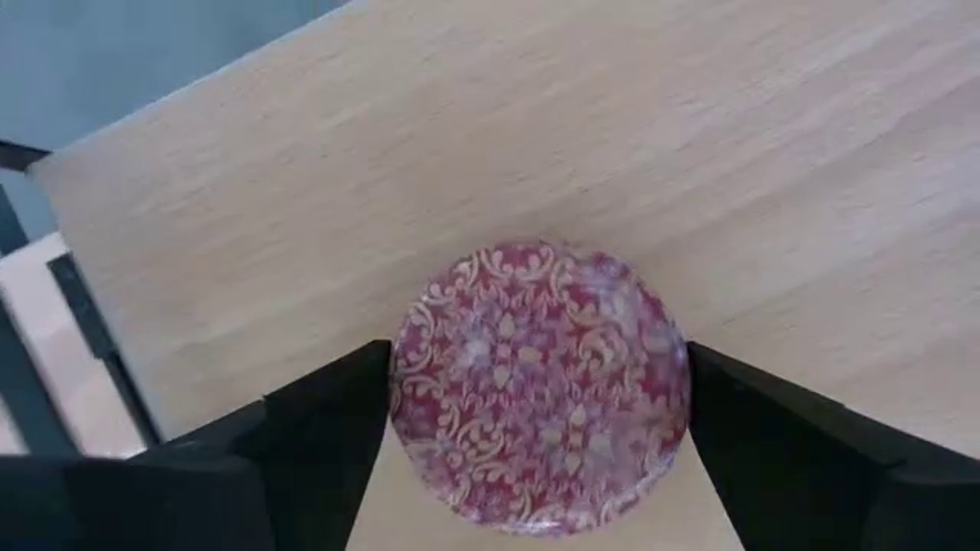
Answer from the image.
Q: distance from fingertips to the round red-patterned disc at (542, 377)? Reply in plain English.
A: Straight-line range from the fingertips to the round red-patterned disc at (542, 377): 2.7 cm.
